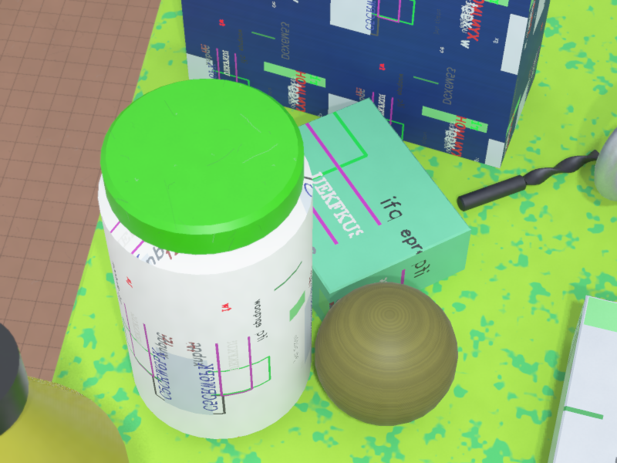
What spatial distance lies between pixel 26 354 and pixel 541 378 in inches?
39.51

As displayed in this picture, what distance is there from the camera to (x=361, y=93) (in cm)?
61.2

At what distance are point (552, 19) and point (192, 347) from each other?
0.996 ft

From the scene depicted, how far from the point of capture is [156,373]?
499 mm

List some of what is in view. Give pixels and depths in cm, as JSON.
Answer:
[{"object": "box", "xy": [375, 209], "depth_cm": 56.4}, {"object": "jar", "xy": [211, 253], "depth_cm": 43.1}]

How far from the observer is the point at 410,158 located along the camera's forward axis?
581mm

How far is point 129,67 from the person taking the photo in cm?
172.5

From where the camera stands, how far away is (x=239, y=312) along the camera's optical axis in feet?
1.498

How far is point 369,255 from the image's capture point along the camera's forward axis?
1.803 feet

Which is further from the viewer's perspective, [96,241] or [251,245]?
[96,241]

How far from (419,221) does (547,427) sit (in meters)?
0.100

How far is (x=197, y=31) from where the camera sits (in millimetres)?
621

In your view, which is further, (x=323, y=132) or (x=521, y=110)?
(x=521, y=110)

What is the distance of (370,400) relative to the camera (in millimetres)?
501

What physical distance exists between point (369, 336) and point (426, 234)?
7.4 cm

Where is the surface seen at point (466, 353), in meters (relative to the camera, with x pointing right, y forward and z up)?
(0.067, 0.557, -0.052)

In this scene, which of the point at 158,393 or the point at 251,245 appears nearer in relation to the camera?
the point at 251,245

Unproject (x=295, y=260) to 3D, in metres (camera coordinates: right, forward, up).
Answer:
(-0.004, 0.457, -0.010)
